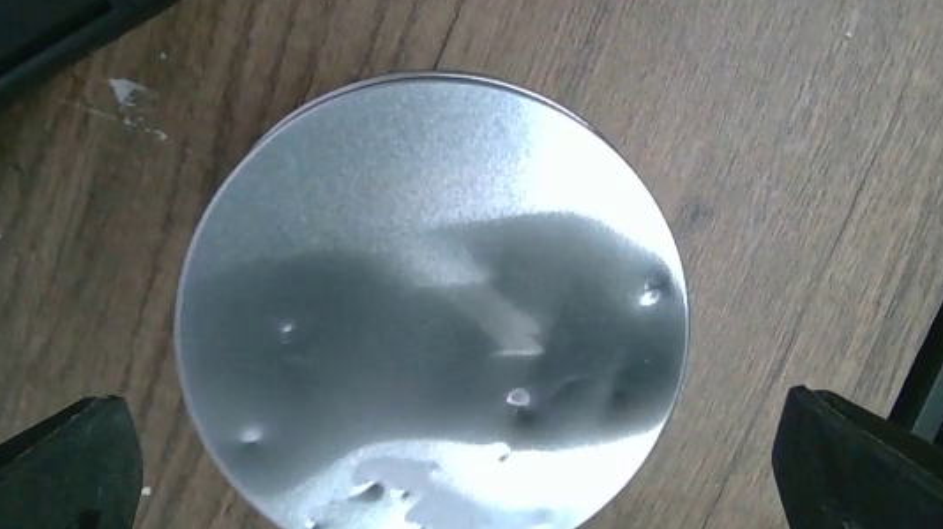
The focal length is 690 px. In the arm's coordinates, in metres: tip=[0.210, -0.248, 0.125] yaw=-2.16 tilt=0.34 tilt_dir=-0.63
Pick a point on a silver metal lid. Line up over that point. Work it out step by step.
Silver metal lid: at (433, 318)
Spot straight below the gripper: (456, 387)
Error right in the image: about -0.003 m
Error up in the image: about 0.012 m
Image right, in the arm's axes = (cos(yaw), sin(yaw)) = (cos(-2.16), sin(-2.16)) = (-0.556, -0.831)
Image up, in the arm's axes = (-sin(yaw), cos(yaw)) = (0.831, -0.556)
Move = error right * image right + error up * image up = -0.003 * (-0.556, -0.831) + 0.012 * (0.831, -0.556) = (0.012, -0.004) m
Target = tip + move = (0.210, -0.248) + (0.012, -0.004) = (0.222, -0.252) m
Length of the move = sqrt(0.012^2 + (-0.004)^2) = 0.013 m
Lined up to begin with (within 0.02 m)? 0.013 < 0.02, so yes
